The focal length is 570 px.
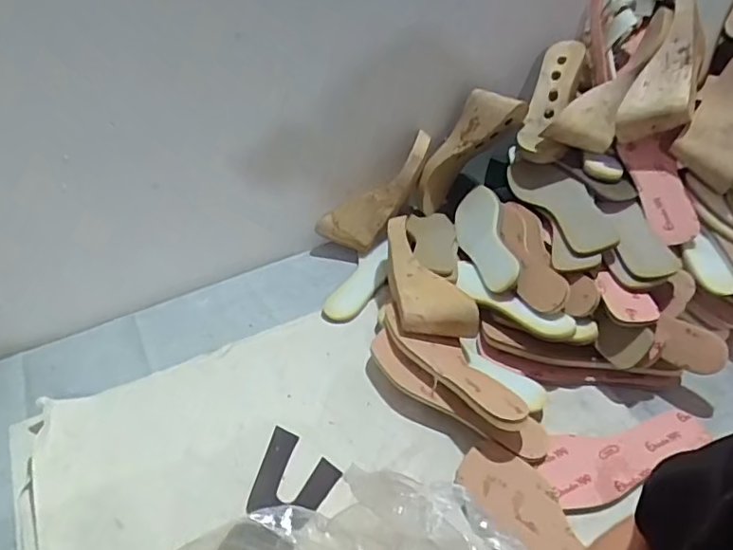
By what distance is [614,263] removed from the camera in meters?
0.692

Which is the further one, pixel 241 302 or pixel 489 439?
pixel 241 302

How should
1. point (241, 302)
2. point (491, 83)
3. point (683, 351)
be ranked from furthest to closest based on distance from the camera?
point (491, 83)
point (241, 302)
point (683, 351)

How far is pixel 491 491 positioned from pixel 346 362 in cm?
25.0

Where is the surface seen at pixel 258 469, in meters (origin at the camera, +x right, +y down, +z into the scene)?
(-0.119, 0.215, 0.632)

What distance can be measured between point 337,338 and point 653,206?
0.448 m

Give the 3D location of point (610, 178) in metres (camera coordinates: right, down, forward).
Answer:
(0.324, -0.128, 0.763)

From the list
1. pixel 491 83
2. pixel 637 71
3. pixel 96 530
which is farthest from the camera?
pixel 491 83

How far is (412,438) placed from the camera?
66.9 centimetres

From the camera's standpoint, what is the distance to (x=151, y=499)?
600mm

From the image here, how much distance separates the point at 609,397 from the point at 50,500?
63.2cm

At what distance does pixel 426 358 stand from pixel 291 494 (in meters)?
0.212

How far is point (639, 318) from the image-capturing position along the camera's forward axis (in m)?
0.656

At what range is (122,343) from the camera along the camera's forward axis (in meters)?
0.774

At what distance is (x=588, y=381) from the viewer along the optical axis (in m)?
0.701

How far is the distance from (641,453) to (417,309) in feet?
0.952

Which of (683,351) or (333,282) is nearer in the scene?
(683,351)

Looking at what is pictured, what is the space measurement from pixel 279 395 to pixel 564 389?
13.74 inches

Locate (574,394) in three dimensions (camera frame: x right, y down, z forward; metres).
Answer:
(0.252, 0.145, 0.696)

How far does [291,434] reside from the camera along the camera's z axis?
0.660 m

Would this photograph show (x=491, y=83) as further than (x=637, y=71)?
Yes

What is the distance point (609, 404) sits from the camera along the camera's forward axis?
2.249 ft

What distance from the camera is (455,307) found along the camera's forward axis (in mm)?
692
